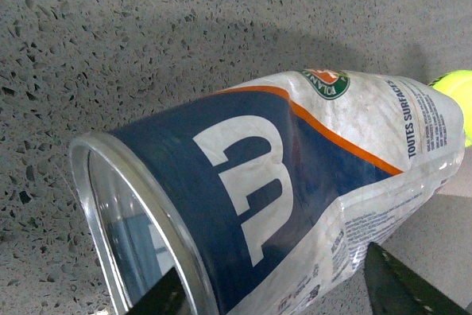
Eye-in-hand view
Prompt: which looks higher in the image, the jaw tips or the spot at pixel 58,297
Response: The jaw tips

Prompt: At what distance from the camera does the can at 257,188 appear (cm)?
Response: 8.4 centimetres

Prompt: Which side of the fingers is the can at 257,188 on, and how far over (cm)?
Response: Left by 0.8 centimetres

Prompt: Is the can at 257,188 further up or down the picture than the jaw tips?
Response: Up

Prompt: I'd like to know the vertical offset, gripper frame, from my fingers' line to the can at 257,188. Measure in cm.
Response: Up by 2.8 centimetres

